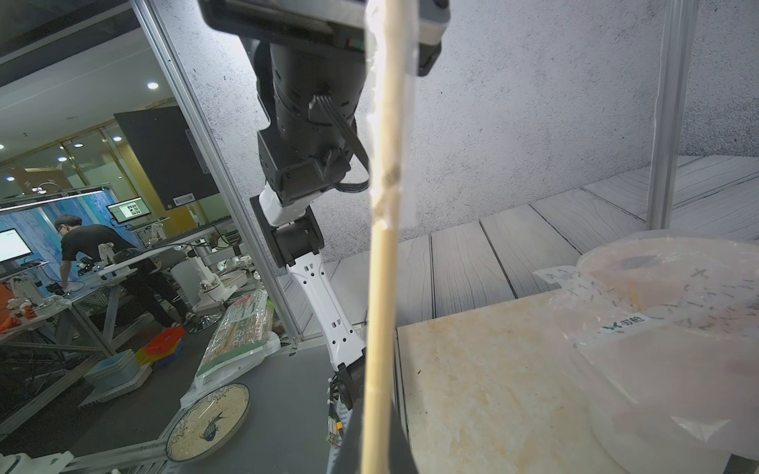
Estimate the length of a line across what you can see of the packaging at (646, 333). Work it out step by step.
Physical size ≈ 23.0 cm
Edge pixels: (646, 232), (646, 432)
Size in the image = 432 - 232 = 200 px
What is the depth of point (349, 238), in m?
0.701
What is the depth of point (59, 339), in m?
2.106
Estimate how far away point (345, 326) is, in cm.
44.7
